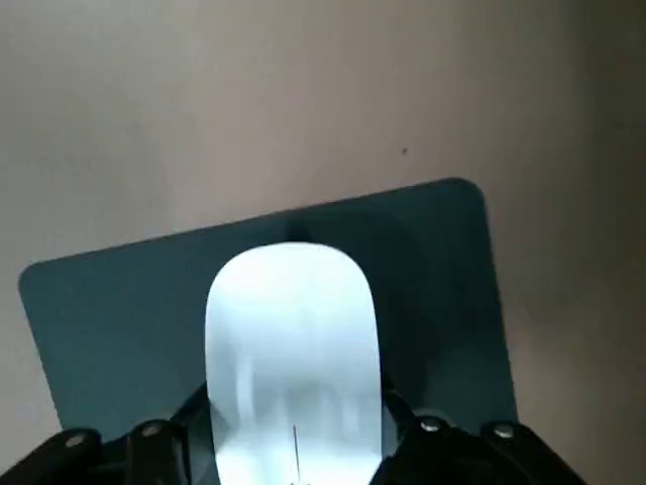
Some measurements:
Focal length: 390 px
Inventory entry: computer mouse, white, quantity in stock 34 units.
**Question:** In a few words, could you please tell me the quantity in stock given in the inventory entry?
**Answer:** 34 units

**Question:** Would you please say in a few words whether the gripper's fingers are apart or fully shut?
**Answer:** Apart, not fully shut

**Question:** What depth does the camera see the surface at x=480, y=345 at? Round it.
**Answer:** around 16 cm

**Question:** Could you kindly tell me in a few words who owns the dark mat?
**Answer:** Sorry, the photo can't tell

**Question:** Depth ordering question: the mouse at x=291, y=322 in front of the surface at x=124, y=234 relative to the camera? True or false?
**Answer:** true

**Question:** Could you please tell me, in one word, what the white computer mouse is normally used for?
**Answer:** Pointing

